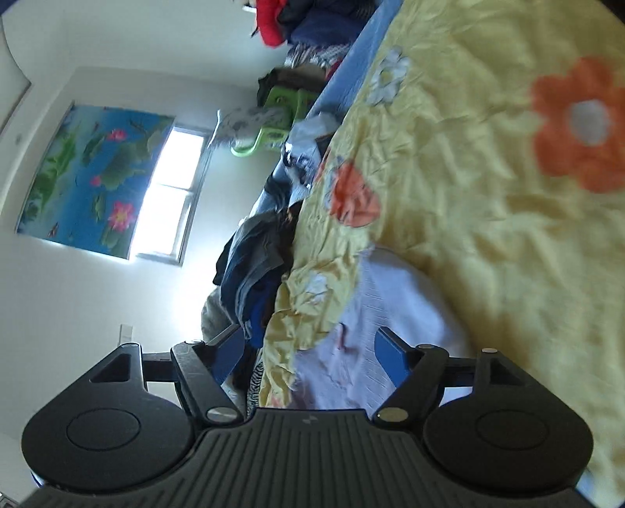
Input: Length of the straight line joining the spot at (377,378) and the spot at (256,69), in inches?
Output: about 100.1 in
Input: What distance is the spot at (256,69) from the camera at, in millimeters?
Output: about 2037 mm
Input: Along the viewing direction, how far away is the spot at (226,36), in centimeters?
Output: about 165.9 cm
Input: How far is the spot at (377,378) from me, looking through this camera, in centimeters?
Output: about 24.3 cm
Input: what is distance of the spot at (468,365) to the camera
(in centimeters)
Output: about 7.8 cm
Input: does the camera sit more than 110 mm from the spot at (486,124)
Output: yes
